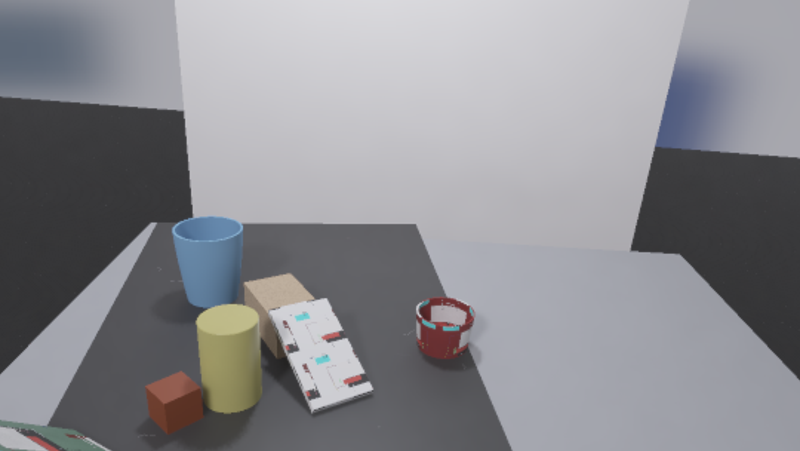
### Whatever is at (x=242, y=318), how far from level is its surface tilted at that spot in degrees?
0

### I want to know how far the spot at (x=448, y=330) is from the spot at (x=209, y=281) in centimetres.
26.0

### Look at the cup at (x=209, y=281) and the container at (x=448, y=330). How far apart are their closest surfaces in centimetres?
20.3

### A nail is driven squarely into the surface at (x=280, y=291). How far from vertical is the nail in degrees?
0

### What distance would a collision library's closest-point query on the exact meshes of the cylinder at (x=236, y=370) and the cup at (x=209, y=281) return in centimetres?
12.6

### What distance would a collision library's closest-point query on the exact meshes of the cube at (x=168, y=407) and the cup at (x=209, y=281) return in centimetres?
15.3

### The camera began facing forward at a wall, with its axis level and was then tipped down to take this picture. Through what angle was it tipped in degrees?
22

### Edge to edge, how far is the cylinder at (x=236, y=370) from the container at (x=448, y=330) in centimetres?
15.9

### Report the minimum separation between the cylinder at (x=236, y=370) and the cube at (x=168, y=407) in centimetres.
0.9

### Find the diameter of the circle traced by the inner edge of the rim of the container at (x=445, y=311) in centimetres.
5.7

